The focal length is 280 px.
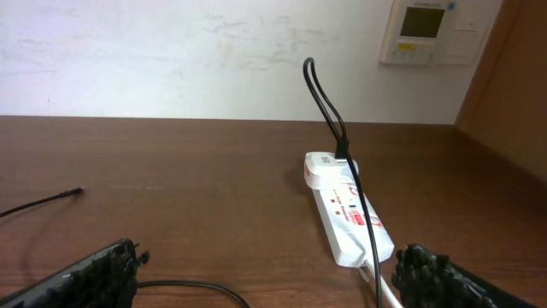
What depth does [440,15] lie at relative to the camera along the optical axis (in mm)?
547

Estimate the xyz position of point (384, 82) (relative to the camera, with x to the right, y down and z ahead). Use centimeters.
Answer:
(25.1, -15.7, 61.4)

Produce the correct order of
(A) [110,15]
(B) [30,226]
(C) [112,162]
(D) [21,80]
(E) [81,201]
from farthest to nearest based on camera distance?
(D) [21,80] → (A) [110,15] → (C) [112,162] → (E) [81,201] → (B) [30,226]

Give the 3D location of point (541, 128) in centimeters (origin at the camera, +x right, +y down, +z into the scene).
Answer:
(47.7, -4.3, 48.5)

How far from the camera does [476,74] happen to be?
2.030 feet

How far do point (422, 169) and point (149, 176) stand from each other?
0.456 m

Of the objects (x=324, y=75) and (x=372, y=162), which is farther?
(x=324, y=75)

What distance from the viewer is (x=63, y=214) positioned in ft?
1.099

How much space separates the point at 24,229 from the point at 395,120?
27.50 inches

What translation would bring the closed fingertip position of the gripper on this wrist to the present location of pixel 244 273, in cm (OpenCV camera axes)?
(-2.7, 8.7, 18.7)

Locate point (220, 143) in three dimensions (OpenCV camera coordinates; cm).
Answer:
(-9.4, -1.8, 51.9)

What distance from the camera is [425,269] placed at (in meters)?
0.081

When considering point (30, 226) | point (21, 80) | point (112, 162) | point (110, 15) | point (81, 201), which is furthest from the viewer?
point (21, 80)

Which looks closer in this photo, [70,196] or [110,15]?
[70,196]

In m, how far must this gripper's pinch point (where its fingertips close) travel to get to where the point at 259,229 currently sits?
0.249

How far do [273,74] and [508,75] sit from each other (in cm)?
47.0

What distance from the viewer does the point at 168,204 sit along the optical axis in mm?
363

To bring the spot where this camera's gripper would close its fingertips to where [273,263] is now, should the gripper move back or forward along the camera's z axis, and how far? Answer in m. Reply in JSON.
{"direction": "forward", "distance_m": 0.200}

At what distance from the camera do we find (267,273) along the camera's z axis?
0.929 ft

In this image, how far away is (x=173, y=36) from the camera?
52.3cm

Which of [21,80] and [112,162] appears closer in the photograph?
[112,162]

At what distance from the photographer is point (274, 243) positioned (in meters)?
0.319

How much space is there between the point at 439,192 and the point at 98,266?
47.3 cm

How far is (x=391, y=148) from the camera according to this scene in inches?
21.67

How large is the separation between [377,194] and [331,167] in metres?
0.106

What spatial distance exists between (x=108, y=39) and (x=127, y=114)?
0.149 m

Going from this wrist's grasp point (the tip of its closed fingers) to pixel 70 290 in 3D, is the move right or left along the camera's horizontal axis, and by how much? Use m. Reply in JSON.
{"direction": "left", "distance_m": 0.047}
